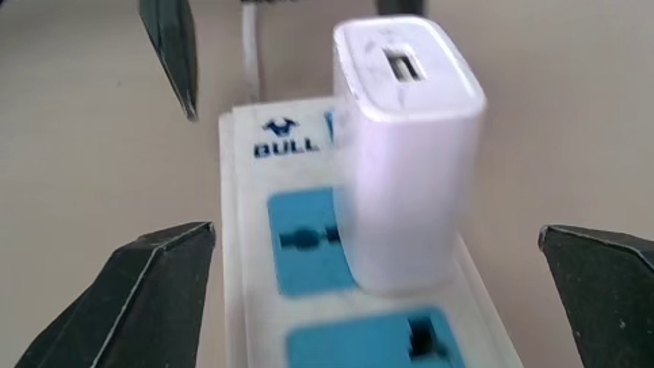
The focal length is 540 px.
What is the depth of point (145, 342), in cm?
6.8
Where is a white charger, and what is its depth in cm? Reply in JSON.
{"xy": [408, 95], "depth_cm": 10.3}
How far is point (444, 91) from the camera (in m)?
0.105
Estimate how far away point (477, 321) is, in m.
0.118
